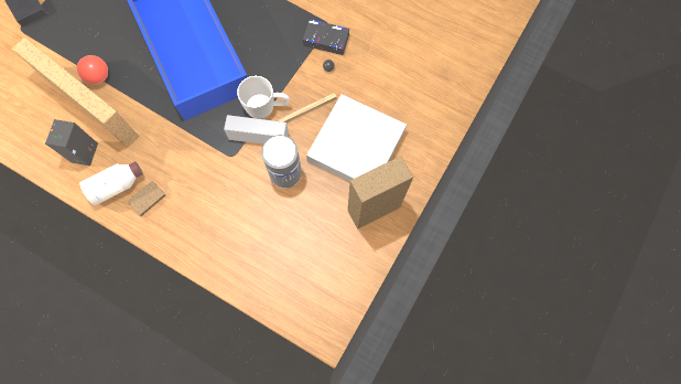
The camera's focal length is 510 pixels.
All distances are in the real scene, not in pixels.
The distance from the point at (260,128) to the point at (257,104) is 3.7 inches.
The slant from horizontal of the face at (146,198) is 0°.
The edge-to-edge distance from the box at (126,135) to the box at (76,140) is 1.2 inches.
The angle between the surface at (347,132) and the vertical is 90°.
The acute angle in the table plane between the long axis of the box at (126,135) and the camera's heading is 53°.
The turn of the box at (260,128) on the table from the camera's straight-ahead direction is 84°.
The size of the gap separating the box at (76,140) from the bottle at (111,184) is 1.6 inches.
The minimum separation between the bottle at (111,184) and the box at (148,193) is 0.6 inches.
